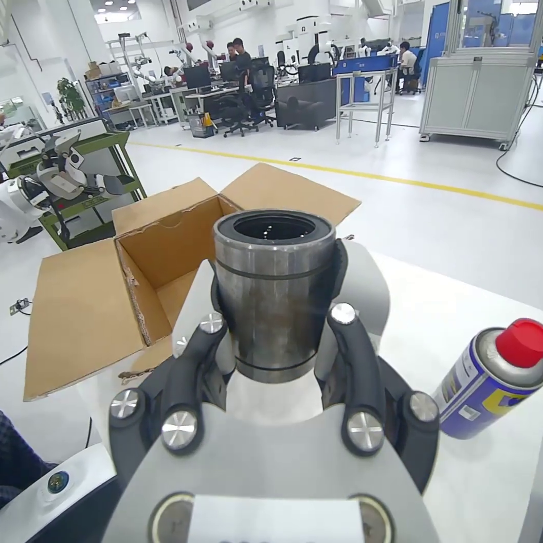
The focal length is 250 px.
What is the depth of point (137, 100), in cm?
532.3
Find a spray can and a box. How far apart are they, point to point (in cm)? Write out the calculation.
Spray can: pixel (503, 366), depth ≈ 19.8 cm
Box: pixel (107, 300), depth ≈ 33.7 cm
Offset across the image ≈ 43.5 cm
Depth offset = 33.7 - 19.8 = 13.9 cm
Total distance = √(offset across the image² + depth offset²) = √(43.5² + 13.9²) = 45.7 cm
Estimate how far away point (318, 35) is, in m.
3.73
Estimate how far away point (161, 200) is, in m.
0.57
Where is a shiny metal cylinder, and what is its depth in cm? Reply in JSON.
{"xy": [274, 257], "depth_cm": 9.2}
